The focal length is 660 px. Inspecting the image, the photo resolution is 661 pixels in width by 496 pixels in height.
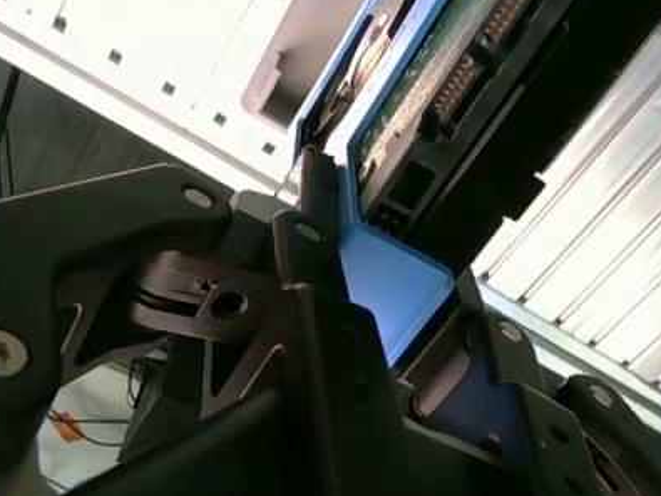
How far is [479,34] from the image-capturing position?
120 millimetres

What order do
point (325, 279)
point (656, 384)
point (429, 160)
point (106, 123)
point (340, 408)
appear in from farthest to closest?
point (106, 123)
point (656, 384)
point (429, 160)
point (325, 279)
point (340, 408)

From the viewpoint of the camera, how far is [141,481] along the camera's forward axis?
6.5cm

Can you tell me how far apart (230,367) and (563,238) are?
0.448m

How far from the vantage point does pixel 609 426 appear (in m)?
0.114

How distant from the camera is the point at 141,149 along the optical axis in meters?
1.327

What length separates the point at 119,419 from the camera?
4.937 feet

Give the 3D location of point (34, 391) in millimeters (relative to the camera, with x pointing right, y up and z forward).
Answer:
(-30, -15, 66)

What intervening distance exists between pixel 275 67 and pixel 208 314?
34.6 cm

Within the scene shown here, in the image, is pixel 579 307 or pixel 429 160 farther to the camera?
pixel 579 307

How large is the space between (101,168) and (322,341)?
1352 mm

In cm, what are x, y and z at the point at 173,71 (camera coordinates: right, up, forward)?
(-10.7, 12.0, 45.2)

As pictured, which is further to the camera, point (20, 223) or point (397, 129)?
point (397, 129)

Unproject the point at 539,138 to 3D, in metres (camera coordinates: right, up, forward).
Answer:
(0.039, 0.020, 0.124)

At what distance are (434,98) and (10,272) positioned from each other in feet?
0.267

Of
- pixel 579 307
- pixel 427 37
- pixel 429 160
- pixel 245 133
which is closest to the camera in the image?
pixel 429 160

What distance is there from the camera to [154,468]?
6.7 cm

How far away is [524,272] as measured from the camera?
52.6 cm

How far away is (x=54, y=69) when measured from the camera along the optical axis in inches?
17.66

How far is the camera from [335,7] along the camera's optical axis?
0.423 m

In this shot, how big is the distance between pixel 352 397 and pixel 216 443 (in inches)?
0.69

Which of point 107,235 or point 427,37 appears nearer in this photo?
point 107,235

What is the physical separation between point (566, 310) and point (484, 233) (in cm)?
44.4
